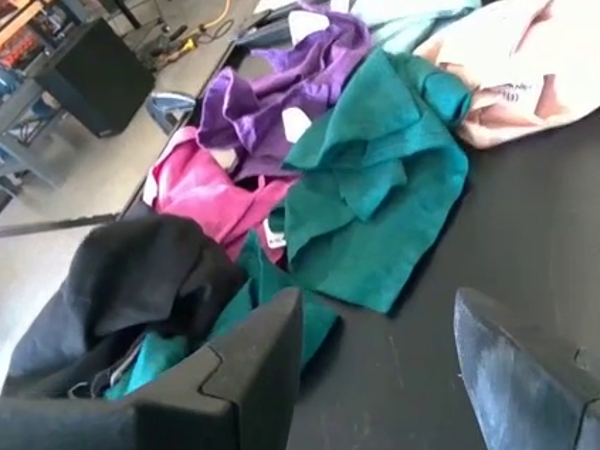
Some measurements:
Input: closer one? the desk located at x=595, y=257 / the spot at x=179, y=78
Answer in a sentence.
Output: The desk located at x=595, y=257 is closer to the camera.
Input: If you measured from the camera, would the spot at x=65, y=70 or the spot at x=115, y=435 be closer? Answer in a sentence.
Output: The spot at x=115, y=435 is closer to the camera.
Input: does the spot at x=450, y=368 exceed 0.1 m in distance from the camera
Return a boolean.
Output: True
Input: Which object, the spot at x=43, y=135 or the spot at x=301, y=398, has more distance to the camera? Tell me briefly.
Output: The spot at x=43, y=135, I'd say.
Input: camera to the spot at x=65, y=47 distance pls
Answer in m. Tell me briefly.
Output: Estimated at 3.29 m.
